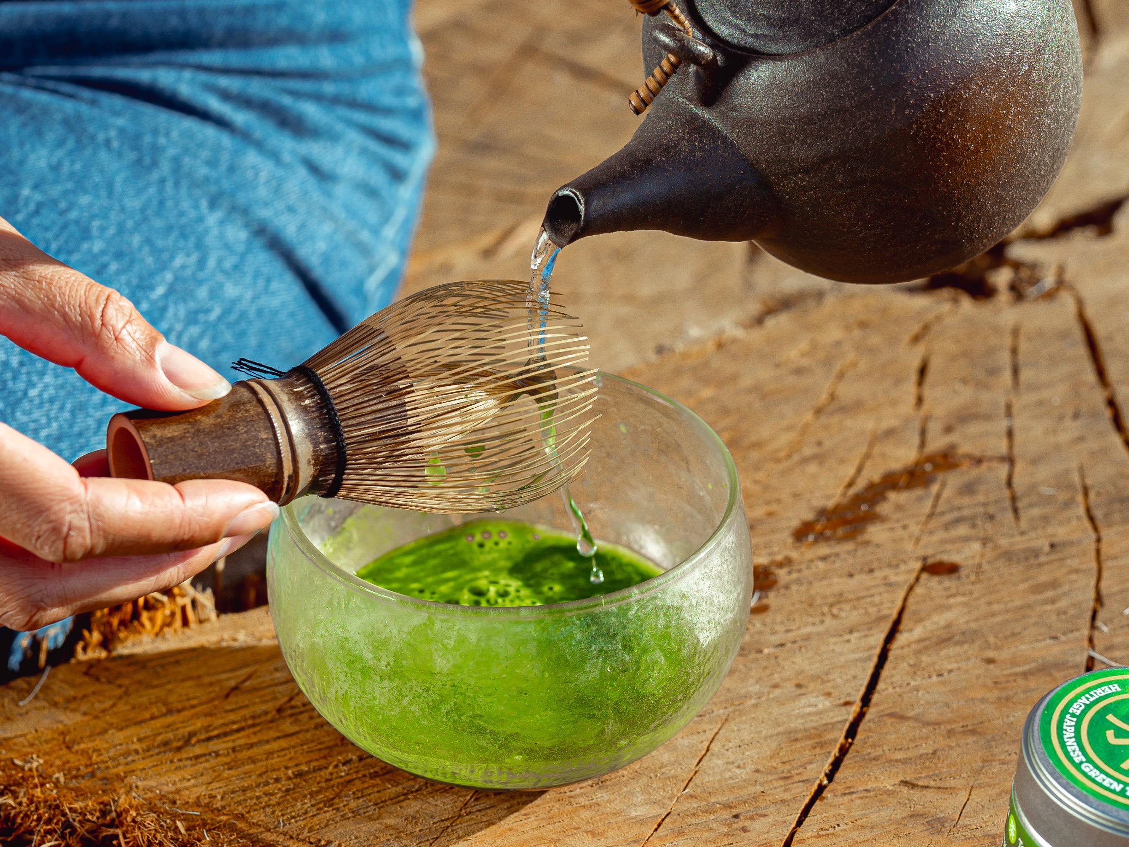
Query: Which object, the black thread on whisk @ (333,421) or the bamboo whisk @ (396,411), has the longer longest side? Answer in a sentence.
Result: Regardless of how they appear in the image, the bigger of the black thread on whisk @ (333,421) and the bamboo whisk @ (396,411) is the bamboo whisk.
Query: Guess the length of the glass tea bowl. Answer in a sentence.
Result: The real-world length of the glass tea bowl comes to approximately 11.2 centimetres.
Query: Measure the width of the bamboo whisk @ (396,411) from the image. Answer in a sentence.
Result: The real-world width of the bamboo whisk @ (396,411) is close to 4.7 centimetres.
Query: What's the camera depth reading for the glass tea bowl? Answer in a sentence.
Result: The distance from the camera to the glass tea bowl is 53.4 centimetres.
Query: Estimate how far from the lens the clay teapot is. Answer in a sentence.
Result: From the lens, the clay teapot is about 51.9 centimetres away.
